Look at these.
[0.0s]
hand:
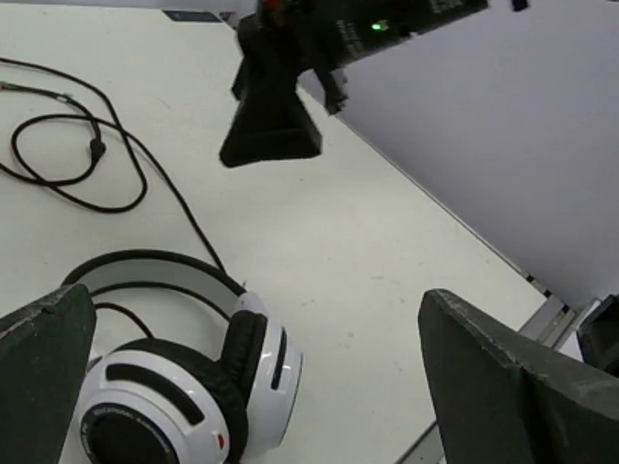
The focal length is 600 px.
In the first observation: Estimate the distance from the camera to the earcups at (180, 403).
325 mm
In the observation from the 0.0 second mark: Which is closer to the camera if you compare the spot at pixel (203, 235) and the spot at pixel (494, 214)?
the spot at pixel (203, 235)
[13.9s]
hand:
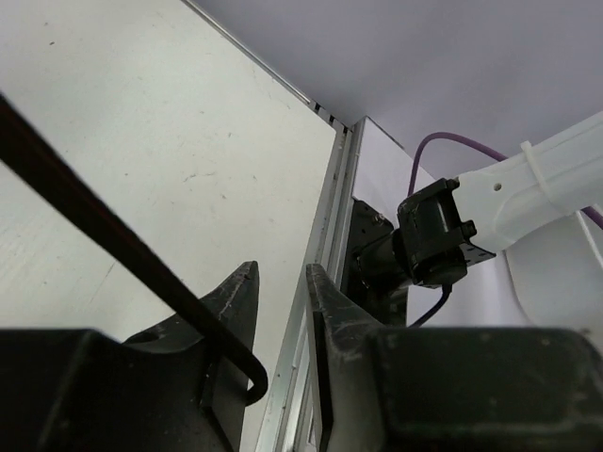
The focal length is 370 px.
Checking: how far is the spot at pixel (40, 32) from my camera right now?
316 mm
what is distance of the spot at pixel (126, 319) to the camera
260 mm
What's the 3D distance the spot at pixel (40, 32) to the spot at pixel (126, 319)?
261 mm
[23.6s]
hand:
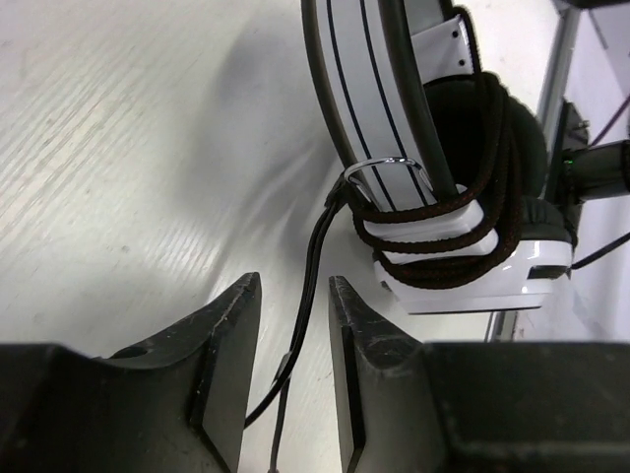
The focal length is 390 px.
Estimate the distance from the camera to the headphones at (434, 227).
145 mm
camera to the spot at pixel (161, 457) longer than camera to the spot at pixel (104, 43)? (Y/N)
N
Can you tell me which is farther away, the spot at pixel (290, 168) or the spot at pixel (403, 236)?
the spot at pixel (290, 168)
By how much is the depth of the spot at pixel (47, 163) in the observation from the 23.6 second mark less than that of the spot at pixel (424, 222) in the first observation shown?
641 mm
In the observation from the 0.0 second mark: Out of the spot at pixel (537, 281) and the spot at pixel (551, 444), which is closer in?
the spot at pixel (551, 444)
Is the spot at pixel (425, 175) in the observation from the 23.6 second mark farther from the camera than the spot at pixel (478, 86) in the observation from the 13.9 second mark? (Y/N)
N
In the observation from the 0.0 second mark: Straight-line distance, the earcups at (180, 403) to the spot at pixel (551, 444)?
273 mm
